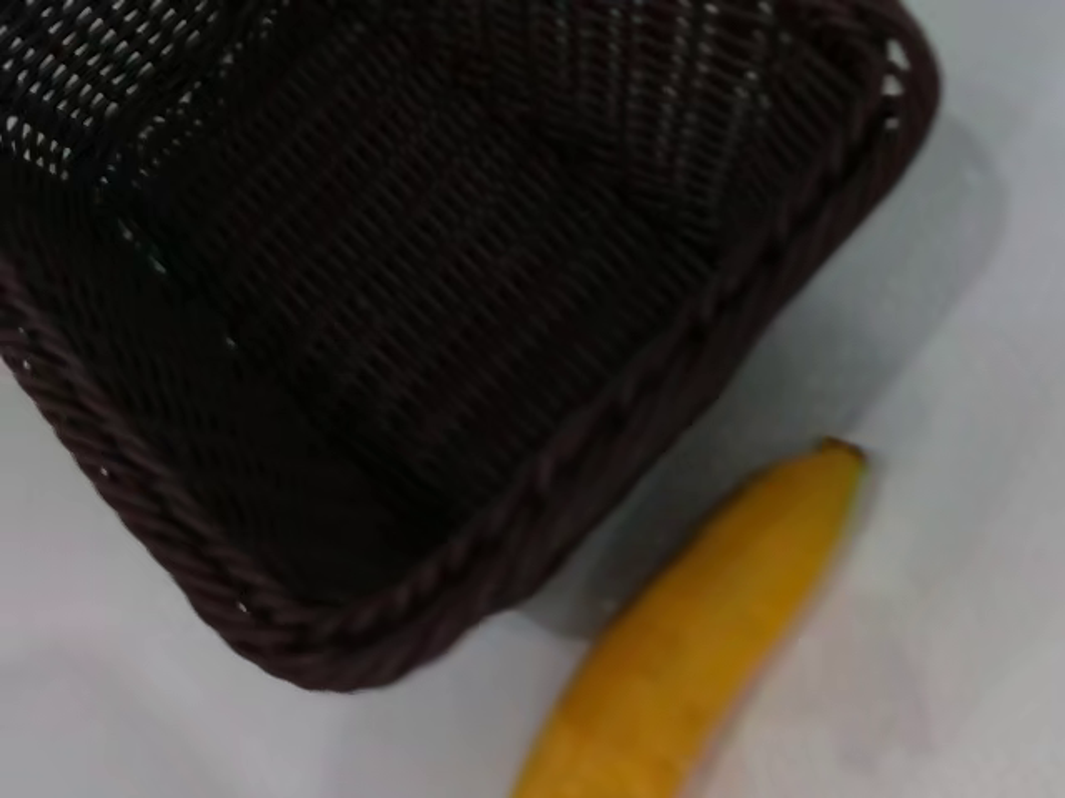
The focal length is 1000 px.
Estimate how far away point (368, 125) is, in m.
0.361
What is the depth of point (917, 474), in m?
0.297
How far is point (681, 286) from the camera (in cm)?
31.6
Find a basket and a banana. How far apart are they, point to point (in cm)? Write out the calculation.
Basket: pixel (418, 283), depth ≈ 33.8 cm
Banana: pixel (699, 639), depth ≈ 25.8 cm
Difference across the image ≈ 13.0 cm
Depth difference = 33.8 - 25.8 = 8.0 cm
Straight-line distance = sqrt(difference across the image^2 + depth difference^2) = sqrt(13.0^2 + 8.0^2) = 15.3 cm
